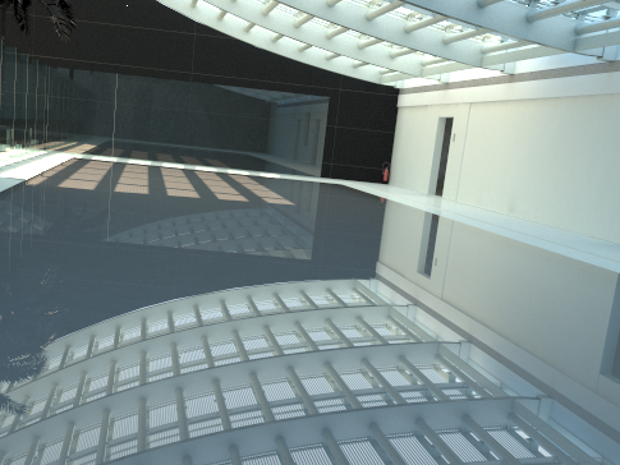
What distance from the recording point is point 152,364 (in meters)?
6.22

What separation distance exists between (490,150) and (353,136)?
38.2 ft

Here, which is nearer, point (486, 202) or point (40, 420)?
point (40, 420)

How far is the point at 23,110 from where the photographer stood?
30.5m

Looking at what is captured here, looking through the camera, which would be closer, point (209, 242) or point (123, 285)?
point (123, 285)

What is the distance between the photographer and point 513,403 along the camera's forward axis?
20.5ft

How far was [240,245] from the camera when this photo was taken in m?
13.6

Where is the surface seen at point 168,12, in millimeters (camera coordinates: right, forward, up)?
(-4771, 39577, 7151)

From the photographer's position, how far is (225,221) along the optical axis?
55.9 ft

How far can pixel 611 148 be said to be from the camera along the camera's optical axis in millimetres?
21936

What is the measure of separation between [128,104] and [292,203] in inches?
638

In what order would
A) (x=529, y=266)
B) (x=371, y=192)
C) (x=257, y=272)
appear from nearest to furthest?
(x=257, y=272) < (x=529, y=266) < (x=371, y=192)

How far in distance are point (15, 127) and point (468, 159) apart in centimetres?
1193

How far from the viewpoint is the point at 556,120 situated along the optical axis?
2519cm

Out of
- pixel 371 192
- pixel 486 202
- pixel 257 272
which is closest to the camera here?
pixel 257 272

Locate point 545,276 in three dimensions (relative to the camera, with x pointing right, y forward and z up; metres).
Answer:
(2.84, 13.83, -0.55)

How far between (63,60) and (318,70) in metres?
8.65

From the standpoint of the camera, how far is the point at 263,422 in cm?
520

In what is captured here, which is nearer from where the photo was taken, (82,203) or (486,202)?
(82,203)

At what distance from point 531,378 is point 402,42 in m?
21.5

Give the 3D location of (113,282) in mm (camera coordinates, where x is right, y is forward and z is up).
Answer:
(-1627, 9303, -408)

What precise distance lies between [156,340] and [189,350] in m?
0.32

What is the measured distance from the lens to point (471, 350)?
7866 mm
